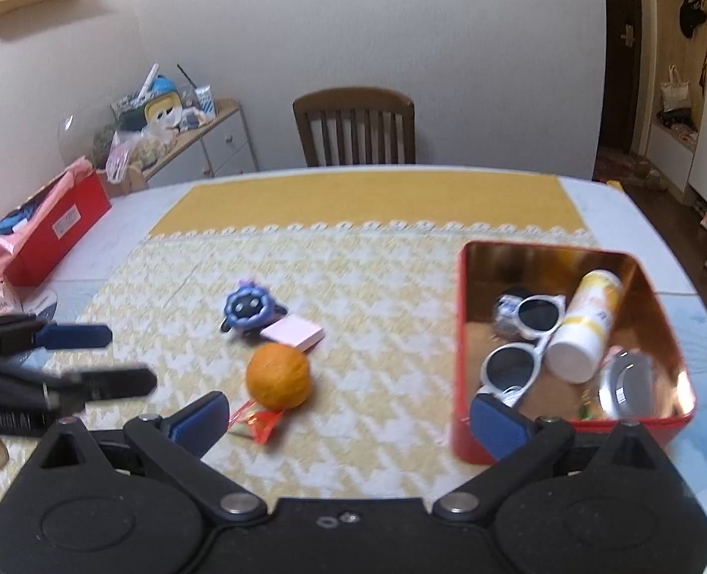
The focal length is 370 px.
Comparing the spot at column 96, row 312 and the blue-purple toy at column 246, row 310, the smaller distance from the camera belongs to the blue-purple toy at column 246, row 310.
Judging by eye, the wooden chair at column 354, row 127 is 1154 millimetres from the camera.
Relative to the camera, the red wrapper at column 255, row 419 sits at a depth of 256 millimetres.
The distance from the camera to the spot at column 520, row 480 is 60 millimetres.
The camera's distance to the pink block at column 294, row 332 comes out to 326 millimetres.
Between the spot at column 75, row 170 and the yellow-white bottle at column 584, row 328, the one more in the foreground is the yellow-white bottle at column 584, row 328.
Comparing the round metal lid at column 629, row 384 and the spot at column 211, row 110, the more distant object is the spot at column 211, row 110.
